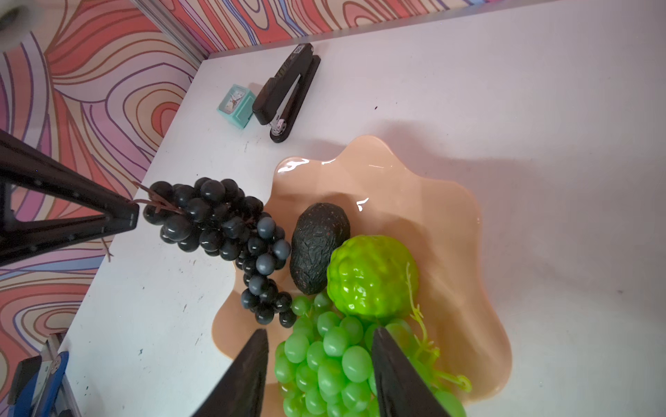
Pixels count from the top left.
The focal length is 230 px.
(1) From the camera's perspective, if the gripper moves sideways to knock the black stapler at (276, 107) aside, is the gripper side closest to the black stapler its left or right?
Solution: left
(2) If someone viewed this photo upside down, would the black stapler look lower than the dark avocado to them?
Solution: yes
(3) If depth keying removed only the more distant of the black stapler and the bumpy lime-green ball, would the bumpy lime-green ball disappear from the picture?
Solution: no
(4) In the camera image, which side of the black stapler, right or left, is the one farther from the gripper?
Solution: left
